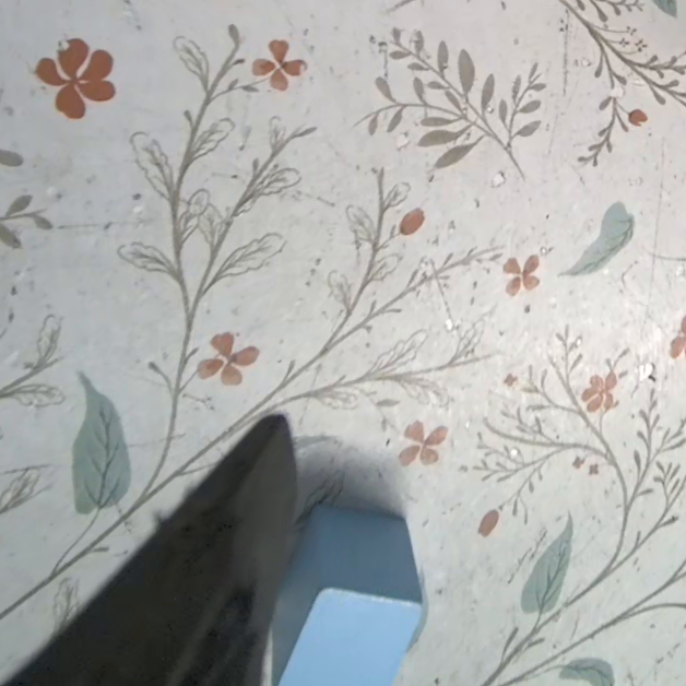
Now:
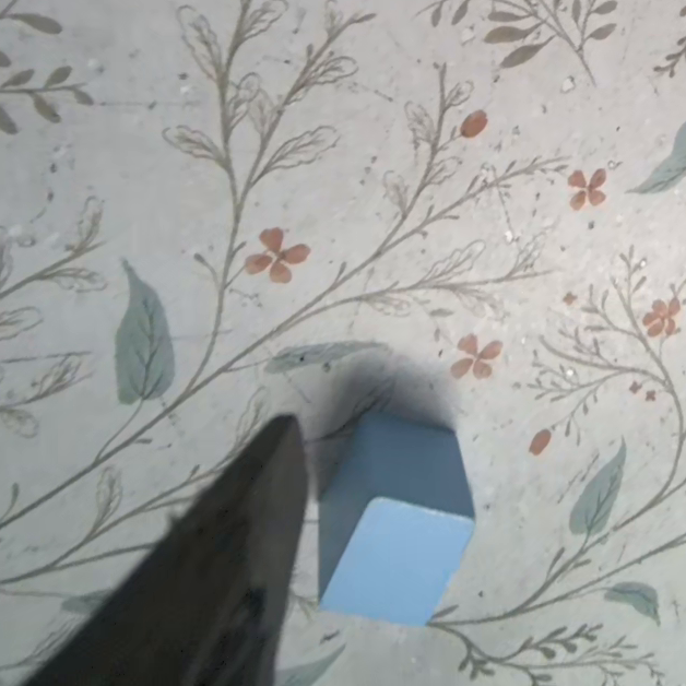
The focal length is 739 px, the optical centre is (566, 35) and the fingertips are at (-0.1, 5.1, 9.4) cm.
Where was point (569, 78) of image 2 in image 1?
[499, 173]
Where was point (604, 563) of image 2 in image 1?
[558, 640]
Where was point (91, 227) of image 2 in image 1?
[49, 344]
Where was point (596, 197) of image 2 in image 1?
[531, 282]
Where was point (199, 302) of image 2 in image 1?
[153, 408]
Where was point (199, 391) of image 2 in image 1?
[154, 496]
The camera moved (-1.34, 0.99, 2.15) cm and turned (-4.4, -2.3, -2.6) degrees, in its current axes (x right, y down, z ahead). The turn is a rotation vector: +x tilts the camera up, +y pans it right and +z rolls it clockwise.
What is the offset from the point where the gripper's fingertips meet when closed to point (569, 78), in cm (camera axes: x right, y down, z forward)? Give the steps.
Match in image 1: (499, 173)
Lens distortion: small
Without the rotation = (499, 173) rotated by (4.4, 2.3, 2.6) degrees = (525, 112)
Shift in x = 525 - 569 = -44 px
Pixels from centre = 525 - 566 = -41 px
Depth = (focal length * move right - pixels from centre * move ahead) / shift = (739 * (-1.34) - (-41) * 2.15) / (-44) = (-990.26 - (-88.15)) / (-44) = -902.11 / (-44) = 20.5 cm
Right of the camera = (x - centre x) * depth / focal length = (569 - 566) * 20.5 / 739 = 0.1 cm
Down from the camera = (y - centre y) * depth / focal length = (78 - 35) * 20.5 / 739 = 1.2 cm
From the fingertips = (right, down, depth) - fingertips = (0.1, 1.2, 20.5) - (-0.1, 5.1, 9.4) = (0.2, -3.9, 11.1) cm
Between the fingers? no
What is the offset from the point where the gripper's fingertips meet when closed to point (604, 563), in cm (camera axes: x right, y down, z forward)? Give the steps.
Match in image 1: (558, 640)
Lens distortion: small
Without the rotation = (558, 640) rotated by (4.4, 2.3, 2.6) degrees = (563, 550)
Shift in x = 563 - 604 = -41 px
Pixels from centre = 563 - 566 = -3 px
Depth = (focal length * move right - pixels from centre * move ahead) / shift = (739 * (-1.34) - (-3) * 2.15) / (-41) = (-990.26 - (-6.45)) / (-41) = -983.81 / (-41) = 24.0 cm
Right of the camera: about 1.2 cm
Down from the camera: about 16.0 cm
From the fingertips = (right, down, depth) - fingertips = (1.2, 16.0, 24.0) - (-0.1, 5.1, 9.4) = (1.3, 10.9, 14.6) cm
Between the fingers? no
